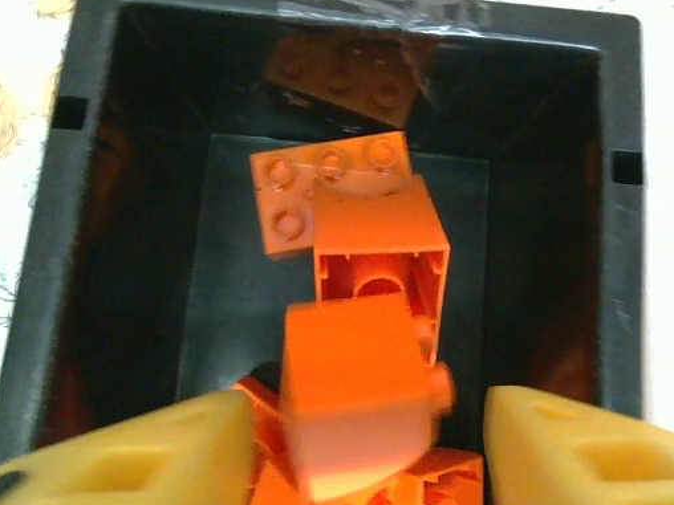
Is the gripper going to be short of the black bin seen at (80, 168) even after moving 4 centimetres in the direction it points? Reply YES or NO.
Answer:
NO.
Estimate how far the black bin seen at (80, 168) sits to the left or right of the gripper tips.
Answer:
Left by 6 centimetres.
